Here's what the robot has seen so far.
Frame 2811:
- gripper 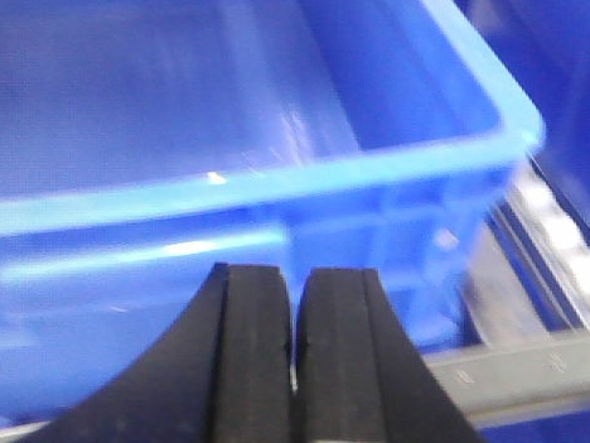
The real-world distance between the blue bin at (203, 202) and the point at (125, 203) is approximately 1.1 inches.
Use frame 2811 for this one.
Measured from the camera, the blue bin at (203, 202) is 8.5 inches away.
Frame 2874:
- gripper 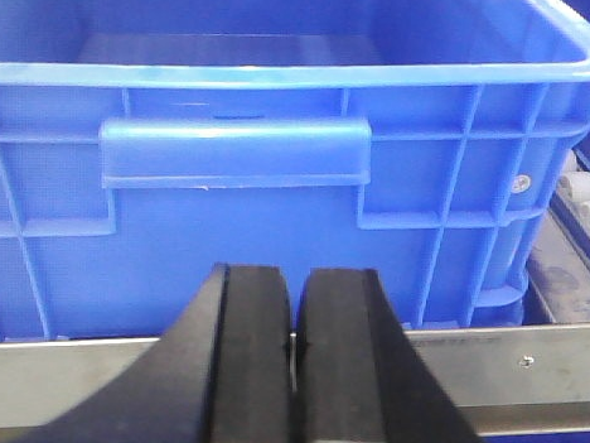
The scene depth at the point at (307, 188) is 10.4 inches.
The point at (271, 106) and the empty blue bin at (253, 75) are 0.6 inches apart.
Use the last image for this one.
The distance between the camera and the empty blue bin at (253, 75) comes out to 9.1 inches.
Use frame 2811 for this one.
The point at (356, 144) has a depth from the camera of 18.6 inches.
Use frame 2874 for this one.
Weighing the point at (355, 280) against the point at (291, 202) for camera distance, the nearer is the point at (355, 280).
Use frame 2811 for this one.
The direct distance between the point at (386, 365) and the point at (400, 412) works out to 0.4 inches.
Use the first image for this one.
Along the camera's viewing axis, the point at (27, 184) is 17.4 inches out.
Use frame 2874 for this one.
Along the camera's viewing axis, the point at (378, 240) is 11.6 inches out.
